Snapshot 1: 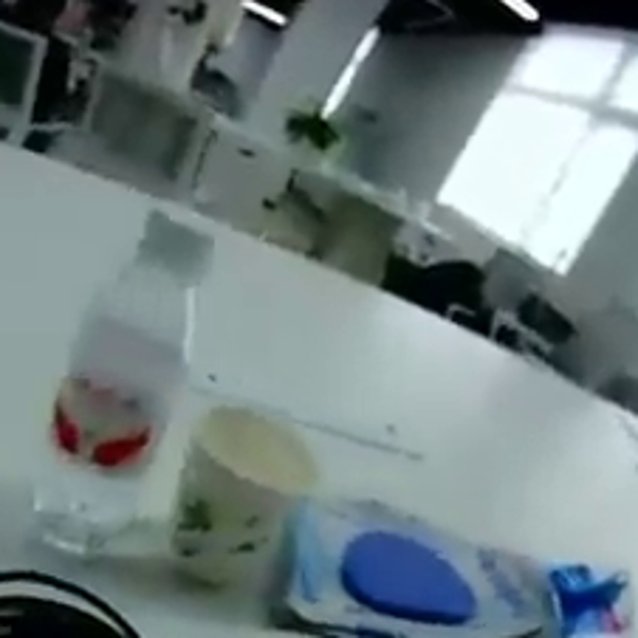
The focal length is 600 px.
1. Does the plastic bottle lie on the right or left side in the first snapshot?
left
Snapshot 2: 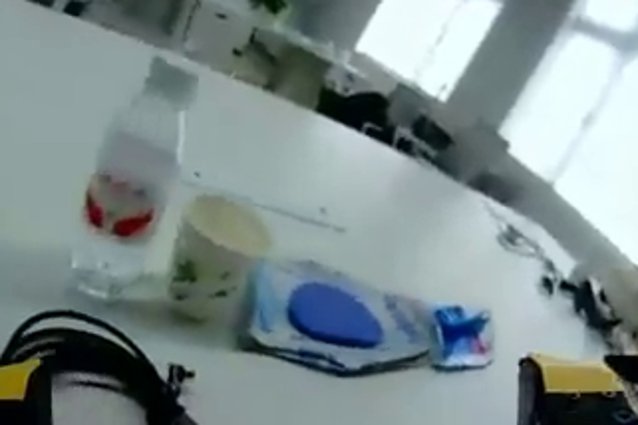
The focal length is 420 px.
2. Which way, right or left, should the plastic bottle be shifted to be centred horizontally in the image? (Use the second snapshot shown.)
right
